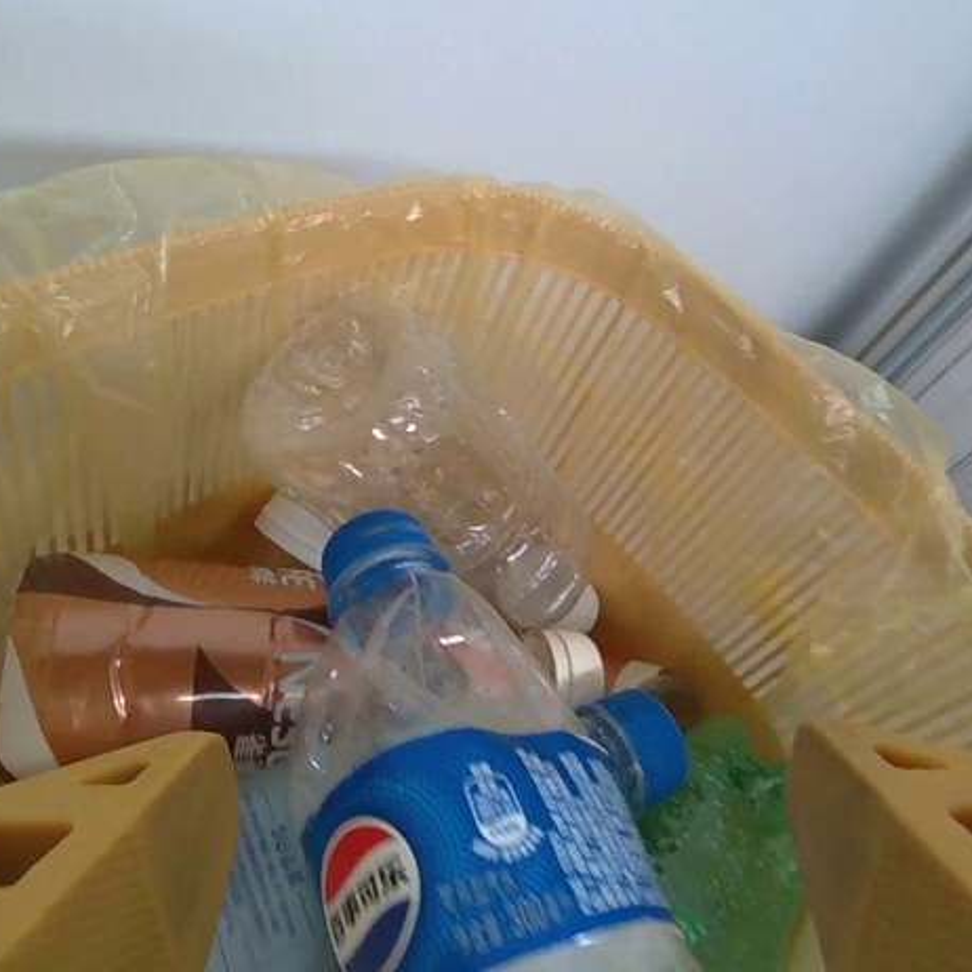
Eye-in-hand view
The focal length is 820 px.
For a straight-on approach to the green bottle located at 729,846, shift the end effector 62 millimetres to the right and 122 millimetres down.
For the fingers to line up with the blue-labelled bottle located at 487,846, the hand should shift 3 millimetres to the left.
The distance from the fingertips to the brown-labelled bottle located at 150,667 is 130 millimetres.
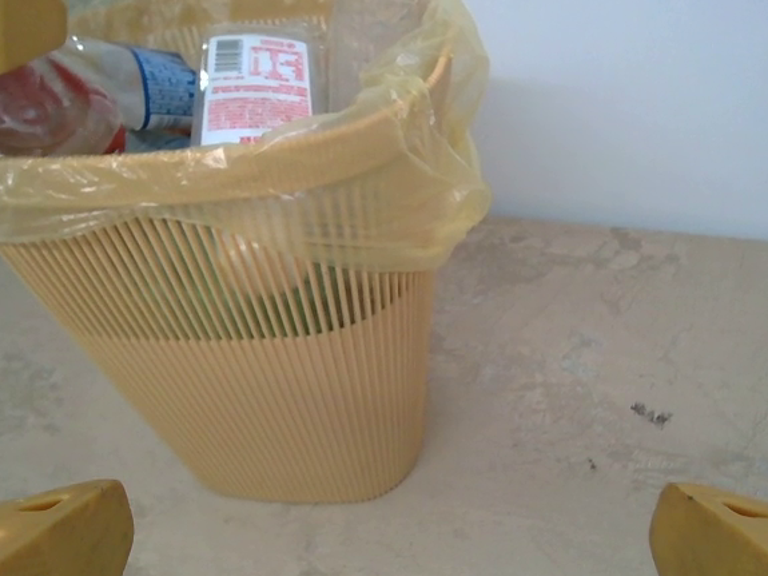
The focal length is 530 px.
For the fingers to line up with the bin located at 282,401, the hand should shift 63 millimetres to the left.
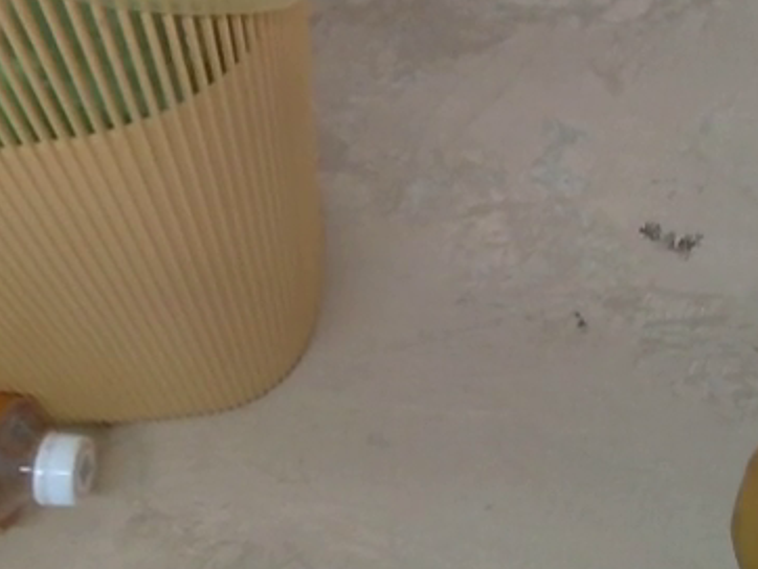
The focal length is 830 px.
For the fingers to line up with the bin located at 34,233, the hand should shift 102 millimetres to the left.
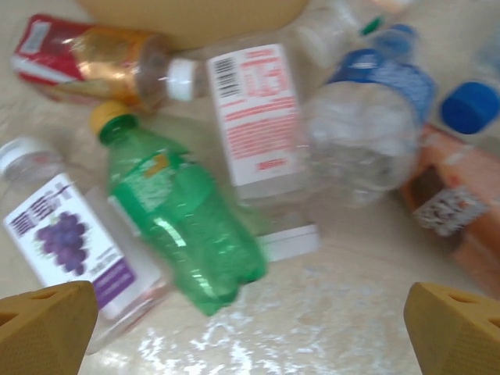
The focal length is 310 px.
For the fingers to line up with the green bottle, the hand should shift 39 millimetres to the left.
